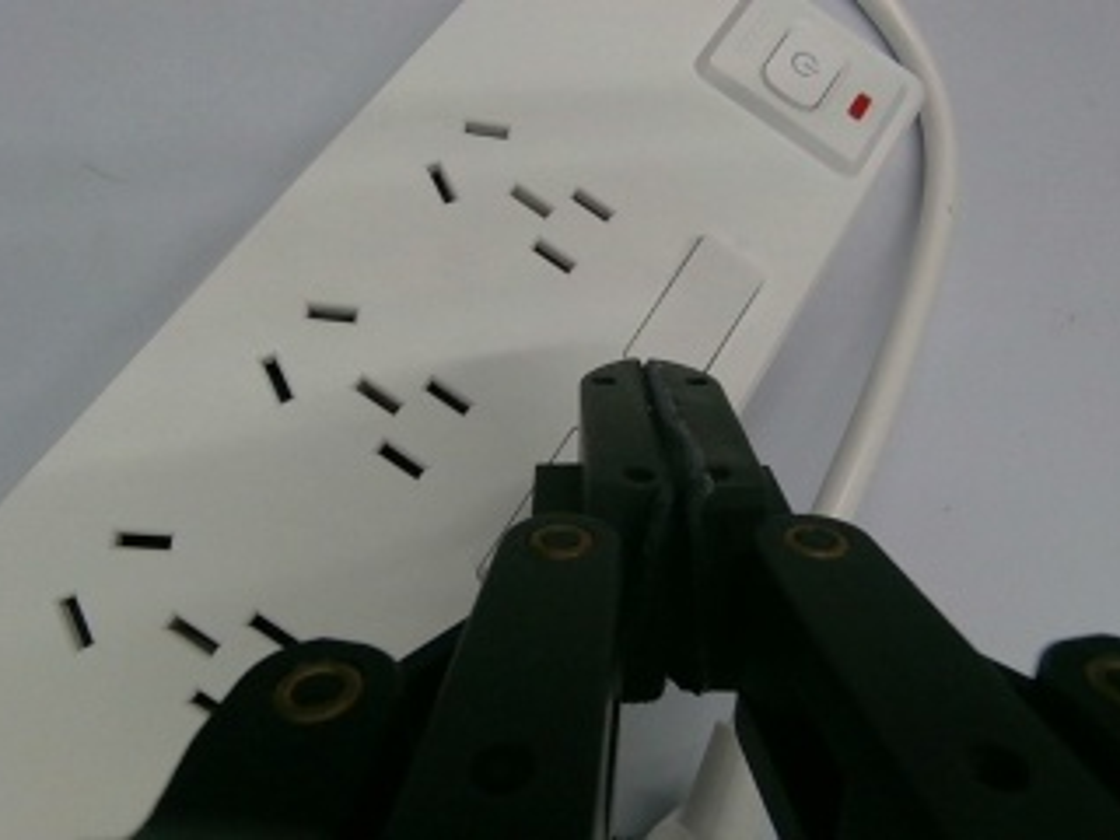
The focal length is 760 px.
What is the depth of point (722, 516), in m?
0.078
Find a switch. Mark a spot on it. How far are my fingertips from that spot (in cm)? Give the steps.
Where the fingertips would meet: at (659, 434), depth ≈ 11.2 cm
Switch: at (806, 64), depth ≈ 15.1 cm
Forward = object depth - fingertip depth = 15.1 - 11.2 = 3.9 cm
Right of the fingertips ≈ 3.3 cm
Down from the fingertips ≈ -7.3 cm
Straight-line distance = sqrt(forward^2 + right^2 + down^2) = sqrt(3.9^2 + 3.3^2 + (-7.3)^2) = 8.9 cm
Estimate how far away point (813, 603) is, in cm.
6.6
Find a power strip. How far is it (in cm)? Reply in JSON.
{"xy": [572, 208], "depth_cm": 13.6}
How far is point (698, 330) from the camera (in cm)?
13.5
